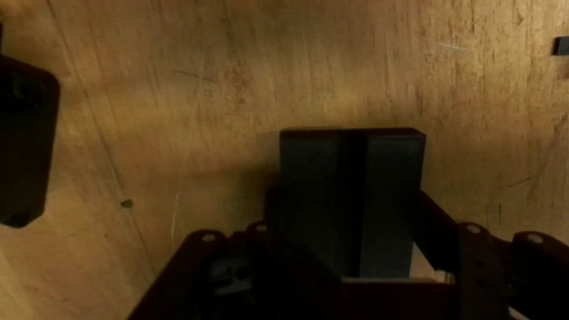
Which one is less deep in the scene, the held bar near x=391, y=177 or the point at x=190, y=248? The point at x=190, y=248
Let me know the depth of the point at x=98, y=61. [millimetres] 144 millimetres
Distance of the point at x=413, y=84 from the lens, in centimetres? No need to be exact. 15 centimetres
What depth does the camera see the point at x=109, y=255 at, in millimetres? 179 millimetres
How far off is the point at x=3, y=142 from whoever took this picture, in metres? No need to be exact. 0.13 metres
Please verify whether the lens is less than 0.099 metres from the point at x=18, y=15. No
